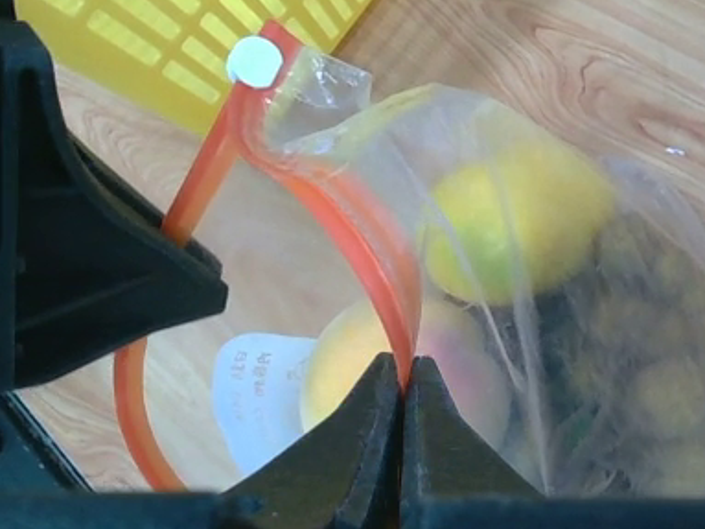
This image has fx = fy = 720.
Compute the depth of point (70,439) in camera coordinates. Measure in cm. That's 46.0 cm.
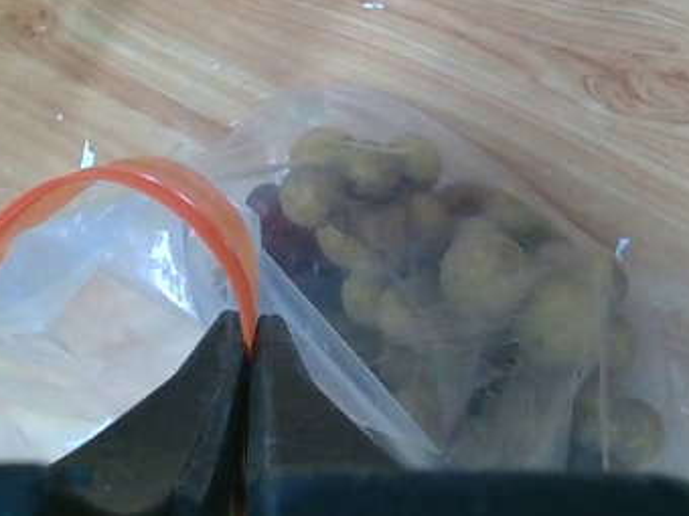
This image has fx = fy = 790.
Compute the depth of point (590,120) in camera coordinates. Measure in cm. That's 33.0 cm.
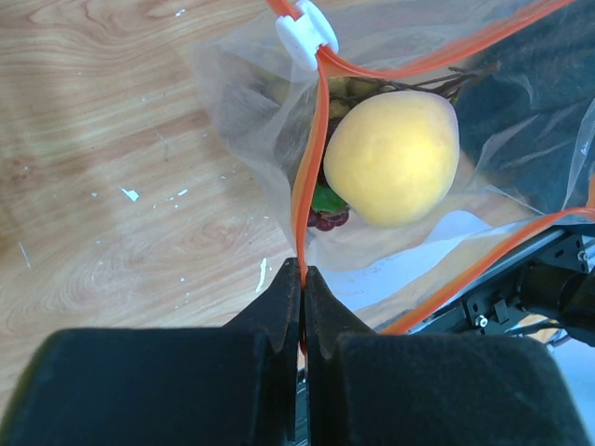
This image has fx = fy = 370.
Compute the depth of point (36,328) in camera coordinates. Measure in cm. That's 30.0 cm.
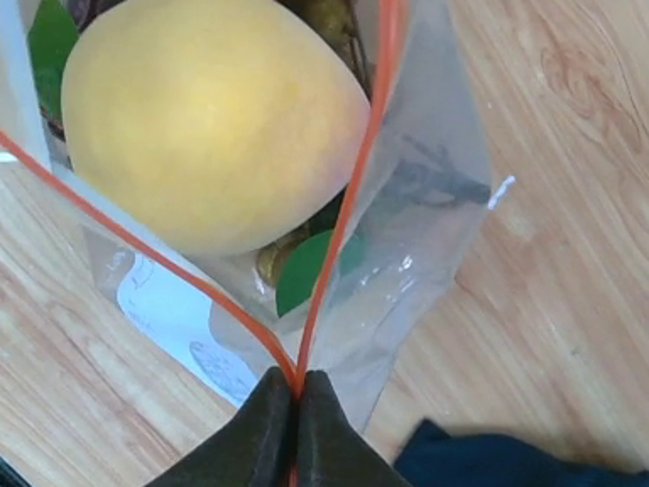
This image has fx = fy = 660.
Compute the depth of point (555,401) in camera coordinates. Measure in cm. That's 38.8 cm.
